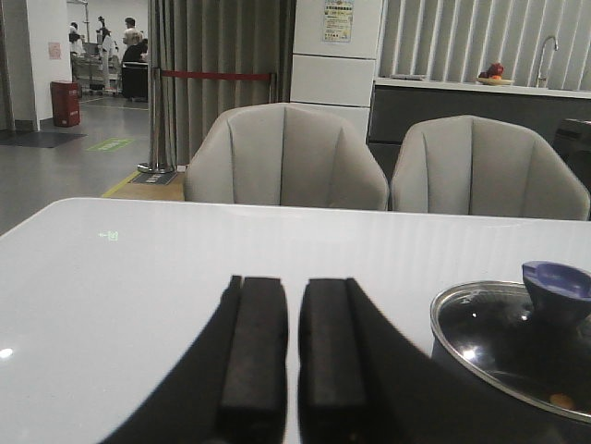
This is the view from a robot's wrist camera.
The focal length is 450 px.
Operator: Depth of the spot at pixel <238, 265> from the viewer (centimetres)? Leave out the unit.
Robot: 62.5
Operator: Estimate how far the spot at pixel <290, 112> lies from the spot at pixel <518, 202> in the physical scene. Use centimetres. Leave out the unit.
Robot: 63.0
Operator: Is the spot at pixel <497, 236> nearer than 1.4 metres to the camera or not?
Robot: yes
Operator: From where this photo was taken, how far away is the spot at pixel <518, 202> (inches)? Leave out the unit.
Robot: 46.4
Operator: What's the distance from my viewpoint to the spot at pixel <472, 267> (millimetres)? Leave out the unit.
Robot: 674
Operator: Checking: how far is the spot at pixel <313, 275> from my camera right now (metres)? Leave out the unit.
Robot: 0.613
